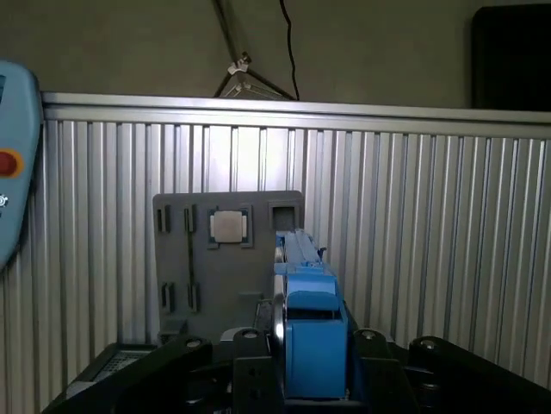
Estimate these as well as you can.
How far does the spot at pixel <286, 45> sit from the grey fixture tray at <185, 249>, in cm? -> 104.3 centimetres
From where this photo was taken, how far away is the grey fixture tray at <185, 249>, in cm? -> 46.8 centimetres
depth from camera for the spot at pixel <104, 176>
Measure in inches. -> 18.5 inches
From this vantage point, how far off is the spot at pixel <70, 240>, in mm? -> 473 millimetres
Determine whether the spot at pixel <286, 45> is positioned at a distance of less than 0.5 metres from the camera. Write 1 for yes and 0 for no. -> 0
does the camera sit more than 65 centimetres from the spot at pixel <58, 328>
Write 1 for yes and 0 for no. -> 0
